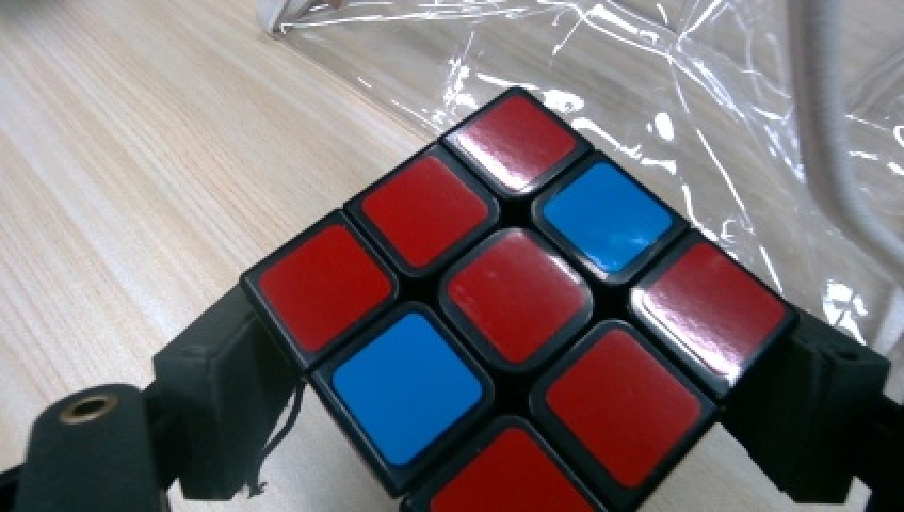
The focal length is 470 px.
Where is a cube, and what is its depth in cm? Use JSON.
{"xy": [512, 299], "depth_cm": 5.6}
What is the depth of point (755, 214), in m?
0.151
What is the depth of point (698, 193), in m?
0.155
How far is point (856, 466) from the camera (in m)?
0.062
